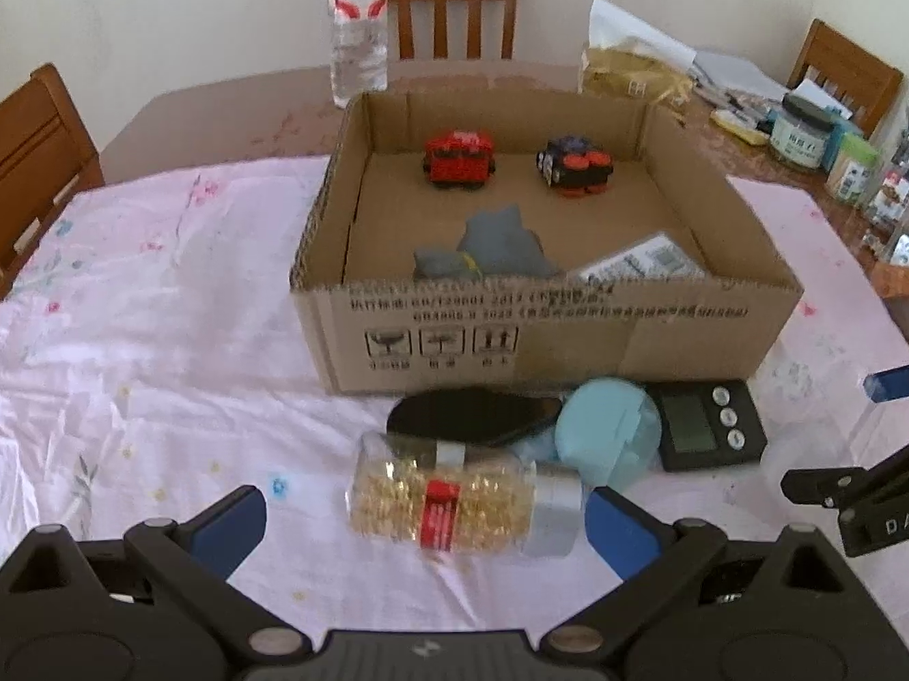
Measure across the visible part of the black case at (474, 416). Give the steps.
Physical span ≈ 7.7 cm
Endpoints: (395, 406), (552, 426)
Span in the image = √((552 − 395)² + (426 − 406)²) = 158 px
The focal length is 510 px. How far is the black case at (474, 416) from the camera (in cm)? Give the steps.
Depth = focal length × physical span / span in the image = 510 × 7.7 / 158 = 24.9 cm
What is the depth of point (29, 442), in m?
0.24
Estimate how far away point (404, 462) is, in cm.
19.6
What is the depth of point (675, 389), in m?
0.25
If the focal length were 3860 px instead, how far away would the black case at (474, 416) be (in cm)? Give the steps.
Depth = focal length × physical span / span in the image = 3860 × 7.7 / 158 = 188.1 cm
